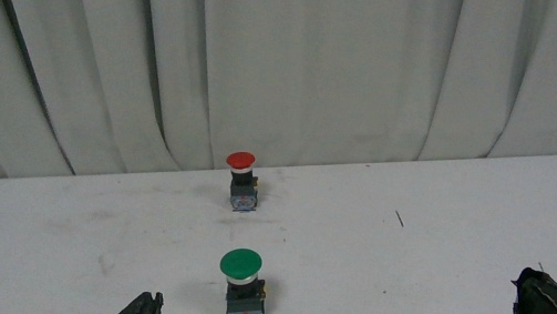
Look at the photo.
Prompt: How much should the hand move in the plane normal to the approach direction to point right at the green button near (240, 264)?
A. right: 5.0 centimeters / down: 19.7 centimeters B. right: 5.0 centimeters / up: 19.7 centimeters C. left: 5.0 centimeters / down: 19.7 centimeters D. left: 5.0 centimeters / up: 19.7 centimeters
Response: C. left: 5.0 centimeters / down: 19.7 centimeters

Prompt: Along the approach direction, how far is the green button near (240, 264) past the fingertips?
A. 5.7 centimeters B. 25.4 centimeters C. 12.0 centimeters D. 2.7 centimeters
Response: B. 25.4 centimeters

